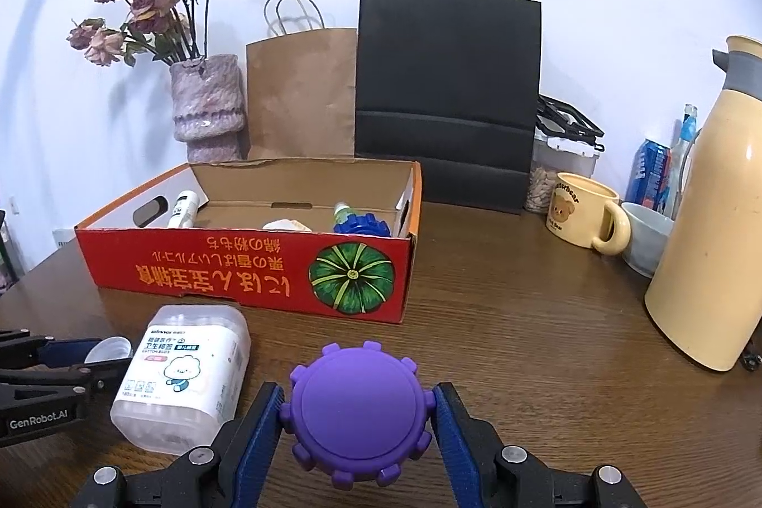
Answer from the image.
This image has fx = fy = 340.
**Question:** A person facing the same way as the camera: which side of the yellow mug is the purple ridged cap at pixel x=358, y=410 on for them, right or left?
(1) left
(2) right
**Answer:** 1

**Question:** From the camera's viewpoint, would 'go right of the purple ridged cap at pixel x=358, y=410' be a good hint for finding the yellow mug?
(1) no
(2) yes
**Answer:** 2

**Question:** Would an on-camera flash light the purple ridged cap at pixel x=358, y=410 less strongly than the yellow mug?
(1) no
(2) yes
**Answer:** 1

**Question:** Under the convention that brightness falls off with distance from the lens in a depth image, which object shows up more brightly, the purple ridged cap at pixel x=358, y=410 or the yellow mug?
(1) the purple ridged cap
(2) the yellow mug
**Answer:** 1

**Question:** If a banner gradually covered the image from the bottom up, which of the purple ridged cap at pixel x=358, y=410 or the yellow mug would be hidden first?
(1) the purple ridged cap
(2) the yellow mug
**Answer:** 1

